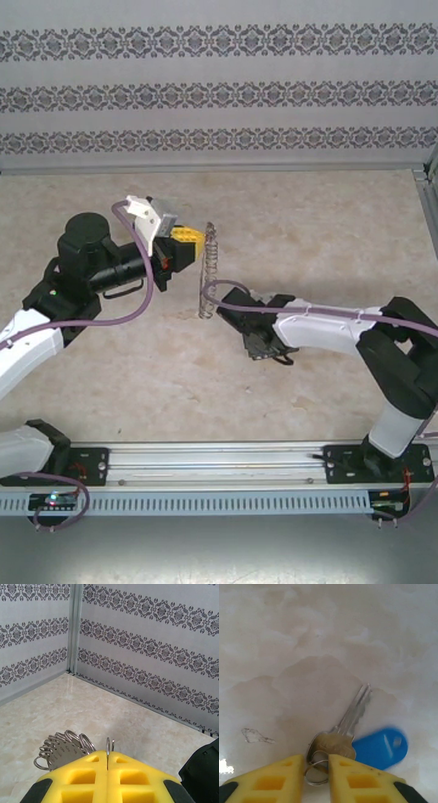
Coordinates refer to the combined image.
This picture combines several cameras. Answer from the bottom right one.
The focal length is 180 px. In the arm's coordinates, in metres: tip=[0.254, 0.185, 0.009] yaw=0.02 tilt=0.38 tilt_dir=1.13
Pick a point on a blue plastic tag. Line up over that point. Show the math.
Blue plastic tag: pixel (381, 748)
Spot straight below the gripper: (315, 761)
Gap right in the image ≈ 0.039 m
Gap up in the image ≈ 0.003 m
Image right, in the arm's axes = (cos(yaw), sin(yaw)) = (cos(0.02), sin(0.02)) = (1.000, 0.020)
Image up, in the arm's axes = (-sin(yaw), cos(yaw)) = (-0.020, 1.000)
Move = gap right × image right + gap up × image up = 0.039 × (1.000, 0.020) + 0.003 × (-0.020, 1.000) = (0.039, 0.004) m
Goal = tip + move = (0.254, 0.185) + (0.039, 0.004) = (0.293, 0.189) m
Distance to move = √(0.039² + 0.004²) = 0.039 m
Lined up before moving (within 0.02 m)? 0.039 ≥ 0.02, so no
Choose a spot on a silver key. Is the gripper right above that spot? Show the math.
Silver key: pixel (352, 717)
Spot straight below the gripper: (315, 761)
Gap right in the image ≈ 0.020 m
Gap up in the image ≈ 0.023 m
Image right, in the arm's axes = (cos(yaw), sin(yaw)) = (cos(0.02), sin(0.02)) = (1.000, 0.020)
Image up, in the arm's axes = (-sin(yaw), cos(yaw)) = (-0.020, 1.000)
Move = gap right × image right + gap up × image up = 0.020 × (1.000, 0.020) + 0.023 × (-0.020, 1.000) = (0.020, 0.023) m
Goal = tip + move = (0.254, 0.185) + (0.020, 0.023) = (0.274, 0.208) m
Distance to move = √(0.020² + 0.023²) = 0.030 m
Lined up (within 0.02 m)? 0.030 ≥ 0.02, so no
